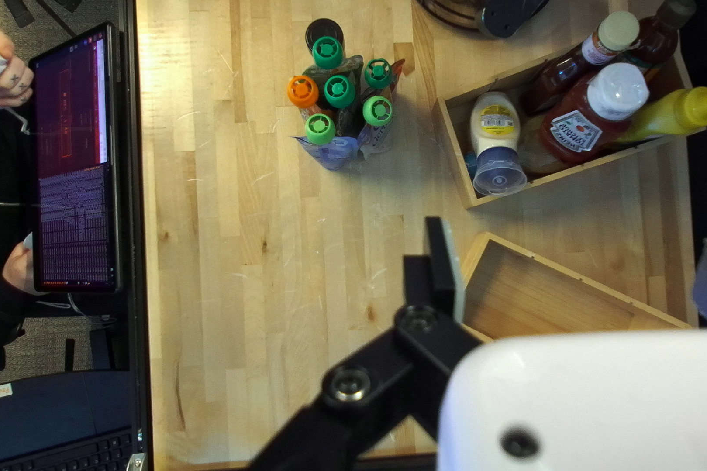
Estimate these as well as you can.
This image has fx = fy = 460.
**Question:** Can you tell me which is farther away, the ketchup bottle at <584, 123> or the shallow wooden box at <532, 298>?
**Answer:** the shallow wooden box

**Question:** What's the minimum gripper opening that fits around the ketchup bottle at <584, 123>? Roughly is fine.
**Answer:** roughly 3 in

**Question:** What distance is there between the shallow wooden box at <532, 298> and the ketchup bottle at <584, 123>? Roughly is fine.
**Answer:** roughly 10 in

